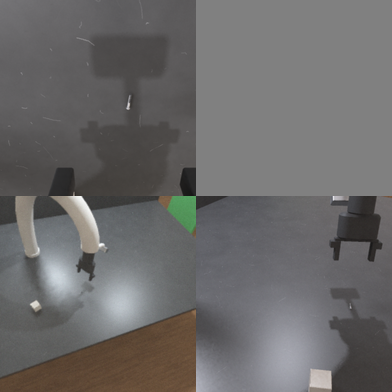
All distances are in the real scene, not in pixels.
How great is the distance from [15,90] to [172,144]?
0.207 metres

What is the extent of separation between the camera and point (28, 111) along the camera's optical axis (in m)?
0.273

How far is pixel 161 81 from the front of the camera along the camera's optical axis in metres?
0.232

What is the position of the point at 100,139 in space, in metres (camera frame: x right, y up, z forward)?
(0.003, -0.055, 0.299)

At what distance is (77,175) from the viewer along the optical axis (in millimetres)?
359

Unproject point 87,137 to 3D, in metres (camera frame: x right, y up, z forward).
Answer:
(-0.014, -0.051, 0.297)

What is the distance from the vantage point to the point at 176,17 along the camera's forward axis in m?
0.188

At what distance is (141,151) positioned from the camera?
31.1 cm

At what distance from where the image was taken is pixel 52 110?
270 millimetres

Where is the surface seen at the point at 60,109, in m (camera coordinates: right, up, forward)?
(-0.043, -0.014, 0.268)

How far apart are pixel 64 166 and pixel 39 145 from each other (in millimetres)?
57

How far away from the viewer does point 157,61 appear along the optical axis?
217mm

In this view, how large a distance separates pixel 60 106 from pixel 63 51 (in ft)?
0.234

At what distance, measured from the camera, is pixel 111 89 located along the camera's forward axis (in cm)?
24.3

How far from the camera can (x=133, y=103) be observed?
0.832ft
